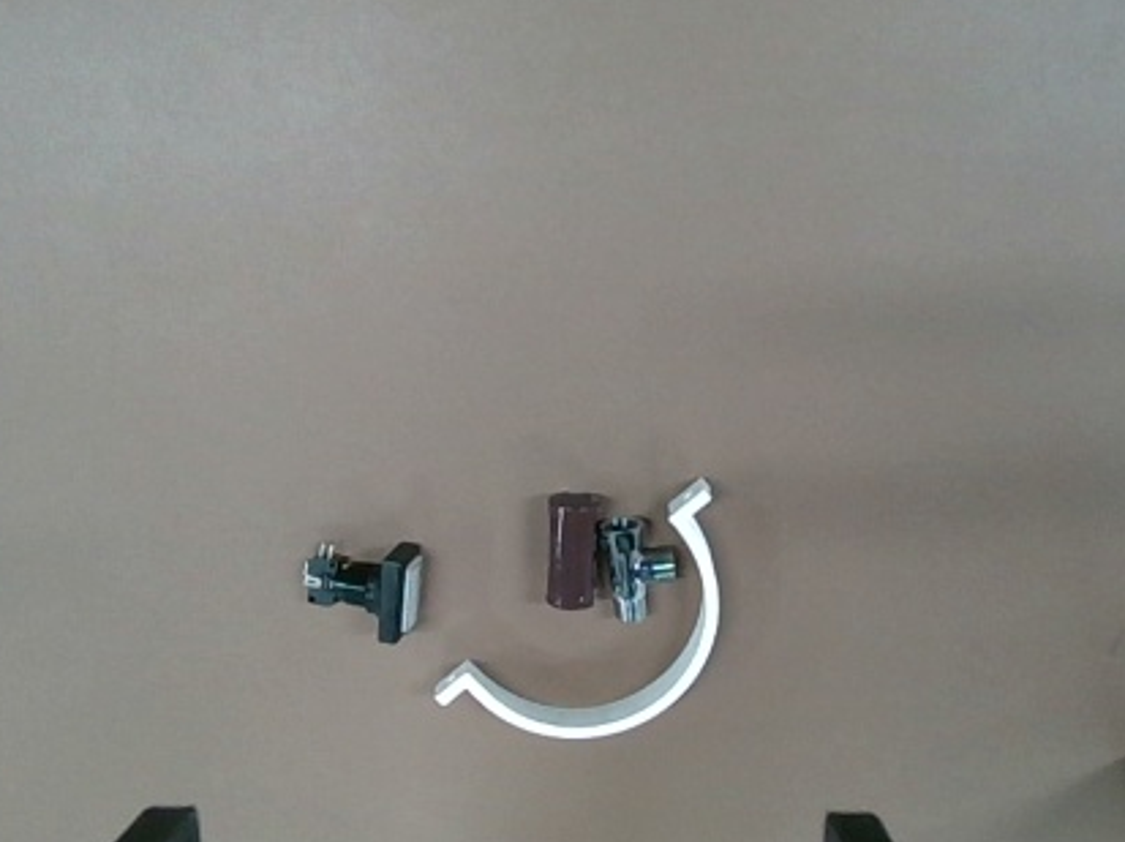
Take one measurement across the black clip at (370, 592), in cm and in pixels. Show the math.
Actual size ≈ 6.5 cm
Opposite edges: (306, 592), (420, 592)
Size in pixels = 420 - 306 = 114 px
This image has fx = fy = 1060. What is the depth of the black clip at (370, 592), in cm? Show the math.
Depth = focal length * actual size / size in pixels = 1060 * 6.5 / 114 = 60.4 cm
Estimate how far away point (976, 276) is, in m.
0.568
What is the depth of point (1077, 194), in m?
0.556
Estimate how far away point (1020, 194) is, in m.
0.556
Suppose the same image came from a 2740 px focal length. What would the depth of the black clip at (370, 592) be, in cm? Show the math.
Depth = focal length * actual size / size in pixels = 2740 * 6.5 / 114 = 156.2 cm
